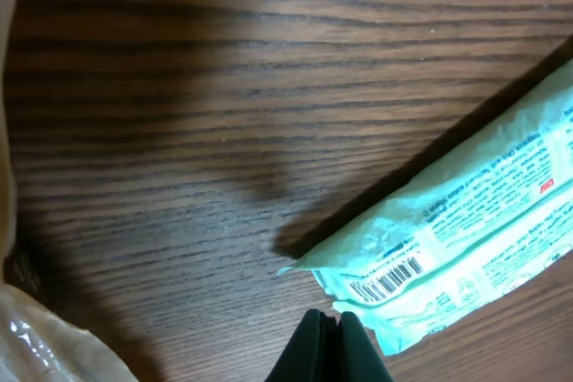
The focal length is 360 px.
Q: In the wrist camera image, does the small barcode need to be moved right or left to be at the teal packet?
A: Right.
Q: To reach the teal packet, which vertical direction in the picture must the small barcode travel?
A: Up.
